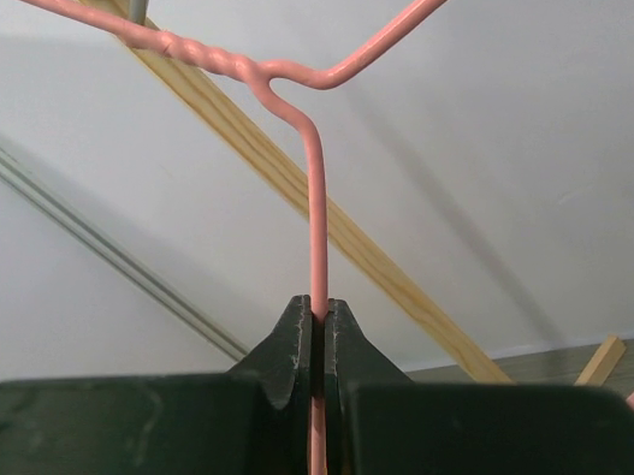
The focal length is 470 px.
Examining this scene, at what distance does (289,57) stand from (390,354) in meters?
0.49

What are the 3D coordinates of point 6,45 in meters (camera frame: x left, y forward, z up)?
(0.377, 0.586, 0.233)

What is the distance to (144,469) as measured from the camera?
31mm

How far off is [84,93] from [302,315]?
58.2 centimetres

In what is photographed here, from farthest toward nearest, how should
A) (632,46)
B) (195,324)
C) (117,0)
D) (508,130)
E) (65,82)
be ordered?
1. (195,324)
2. (65,82)
3. (508,130)
4. (632,46)
5. (117,0)

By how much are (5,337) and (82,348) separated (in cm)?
10.8

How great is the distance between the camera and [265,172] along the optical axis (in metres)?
0.34

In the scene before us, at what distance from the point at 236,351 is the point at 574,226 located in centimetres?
66.6

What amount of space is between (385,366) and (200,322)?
2.774 feet

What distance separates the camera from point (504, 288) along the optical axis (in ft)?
1.83

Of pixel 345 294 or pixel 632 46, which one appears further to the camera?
pixel 345 294

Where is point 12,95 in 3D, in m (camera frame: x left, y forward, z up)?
(0.412, 0.651, 0.192)

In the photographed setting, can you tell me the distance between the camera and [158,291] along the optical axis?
0.86 metres

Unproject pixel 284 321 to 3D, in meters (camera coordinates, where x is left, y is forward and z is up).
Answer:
(0.008, 0.122, -0.022)

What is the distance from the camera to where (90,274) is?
807 millimetres

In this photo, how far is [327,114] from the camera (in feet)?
1.59

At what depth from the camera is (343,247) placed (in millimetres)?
373

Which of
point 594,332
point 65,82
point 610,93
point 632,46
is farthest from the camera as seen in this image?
point 65,82

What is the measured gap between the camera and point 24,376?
27.63 inches

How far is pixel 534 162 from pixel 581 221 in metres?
0.08

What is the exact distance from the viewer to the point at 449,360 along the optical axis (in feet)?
2.31

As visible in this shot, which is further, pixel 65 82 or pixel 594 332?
pixel 65 82
